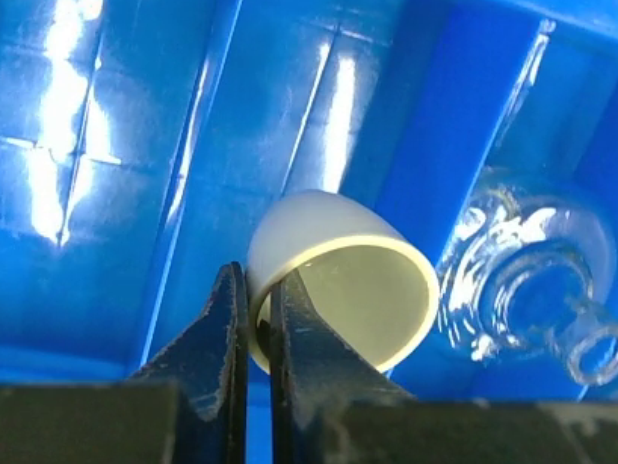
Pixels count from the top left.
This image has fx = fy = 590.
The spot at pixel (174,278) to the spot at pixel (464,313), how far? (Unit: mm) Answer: 114 mm
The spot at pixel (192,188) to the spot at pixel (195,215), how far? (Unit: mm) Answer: 11 mm
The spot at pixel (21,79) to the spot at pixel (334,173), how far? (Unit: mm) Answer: 121 mm
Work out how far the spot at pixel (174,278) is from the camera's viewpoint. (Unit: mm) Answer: 242 mm
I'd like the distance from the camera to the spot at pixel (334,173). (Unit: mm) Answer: 238 mm
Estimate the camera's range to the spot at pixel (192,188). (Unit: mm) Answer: 228 mm
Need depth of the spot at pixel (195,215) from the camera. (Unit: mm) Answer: 232 mm
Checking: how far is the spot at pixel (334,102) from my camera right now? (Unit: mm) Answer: 225 mm
